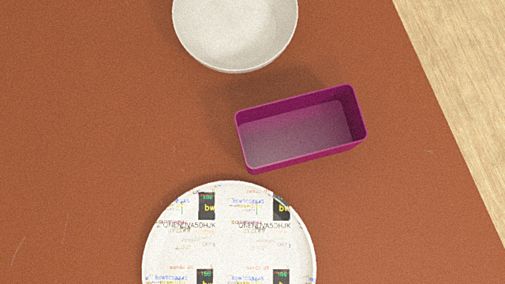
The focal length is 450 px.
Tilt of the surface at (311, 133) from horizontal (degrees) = 0
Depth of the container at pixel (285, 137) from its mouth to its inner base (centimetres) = 7
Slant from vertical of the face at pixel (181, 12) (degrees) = 23
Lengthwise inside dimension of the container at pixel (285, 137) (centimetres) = 14
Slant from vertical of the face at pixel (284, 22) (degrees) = 36
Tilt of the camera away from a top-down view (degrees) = 10
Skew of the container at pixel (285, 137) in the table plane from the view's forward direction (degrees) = 76
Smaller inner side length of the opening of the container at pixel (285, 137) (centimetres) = 7
